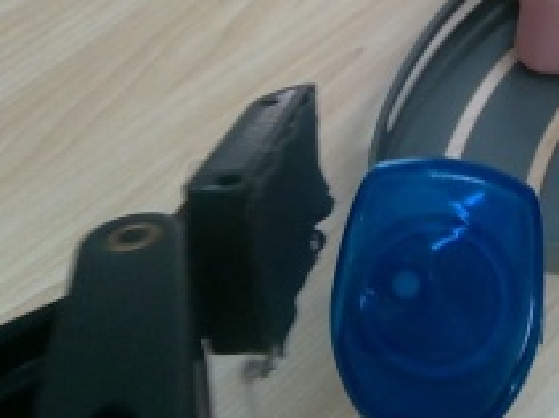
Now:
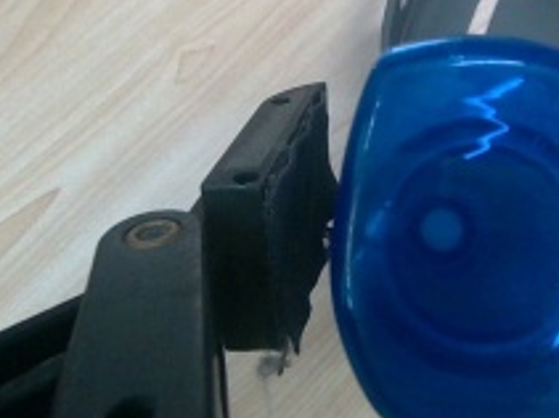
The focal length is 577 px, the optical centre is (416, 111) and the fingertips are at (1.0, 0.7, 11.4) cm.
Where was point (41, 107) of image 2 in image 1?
[56, 206]
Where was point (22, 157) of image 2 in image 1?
[33, 252]
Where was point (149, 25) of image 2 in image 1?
[164, 136]
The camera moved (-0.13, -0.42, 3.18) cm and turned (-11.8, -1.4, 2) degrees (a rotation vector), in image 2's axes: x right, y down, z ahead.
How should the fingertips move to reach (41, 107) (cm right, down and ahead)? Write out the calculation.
In image 1: (56, 206)
Lens distortion: small
With the camera's turn undone = (56, 206) rotated by (11.8, 1.4, -2) degrees = (82, 98)
Shift in x = 82 - 41 = 41 px
Pixels from centre = 82 - 416 = -334 px
Depth = (focal length * move right - pixels from centre * move ahead) / shift = (577 * (-0.13) - (-334) * 3.18) / 41 = (-75.01 - (-1062.12)) / 41 = 987.11 / 41 = 24.1 cm
Right of the camera ≈ -15.9 cm
Down from the camera ≈ -0.2 cm
Offset = (right, down, depth) - fingertips = (-15.9, -0.2, 24.1) - (1.0, 0.7, 11.4) = (-16.9, -0.9, 12.7) cm
Would closing now pinch that exact spot? no
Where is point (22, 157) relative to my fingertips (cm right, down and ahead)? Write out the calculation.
In image 1: (33, 252)
Lens distortion: small
With the camera's turn undone = (33, 252) rotated by (11.8, 1.4, -2) degrees = (67, 142)
Shift in x = 67 - 22 = 45 px
Pixels from centre = 67 - 416 = -349 px
Depth = (focal length * move right - pixels from centre * move ahead) / shift = (577 * (-0.13) - (-349) * 3.18) / 45 = (-75.01 - (-1109.82)) / 45 = 1034.81 / 45 = 23.0 cm
Right of the camera = (x - centre x) * depth / focal length = (22 - 416) * 23.0 / 577 = -15.7 cm
Down from the camera = (y - centre y) * depth / focal length = (157 - 111) * 23.0 / 577 = 1.8 cm
Offset = (right, down, depth) - fingertips = (-15.7, 1.8, 23.0) - (1.0, 0.7, 11.4) = (-16.7, 1.1, 11.6) cm
Would closing now pinch that exact spot? no
